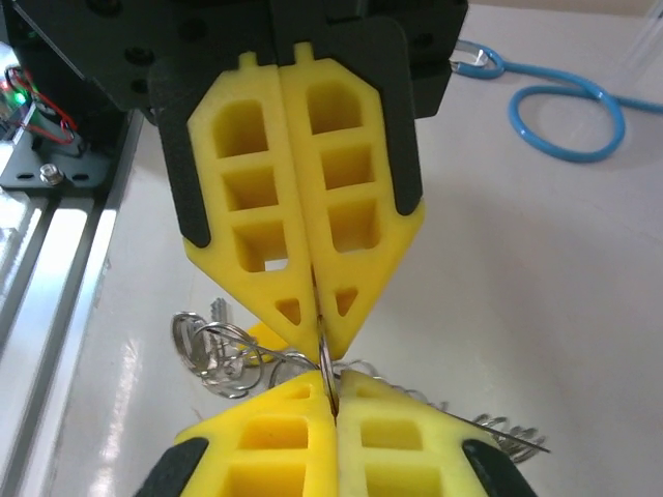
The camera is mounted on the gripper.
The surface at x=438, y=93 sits 12.8 centimeters from the camera.
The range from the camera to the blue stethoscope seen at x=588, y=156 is 36.4 centimeters.
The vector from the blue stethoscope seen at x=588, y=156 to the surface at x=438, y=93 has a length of 31.1 centimeters.
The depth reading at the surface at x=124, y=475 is 19.0 centimeters.
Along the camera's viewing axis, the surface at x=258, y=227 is 8.5 centimeters out.
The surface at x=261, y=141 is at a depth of 9.1 centimeters.
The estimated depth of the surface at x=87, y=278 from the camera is 24.9 centimeters.
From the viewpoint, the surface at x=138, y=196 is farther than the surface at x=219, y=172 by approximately 20.6 centimeters.
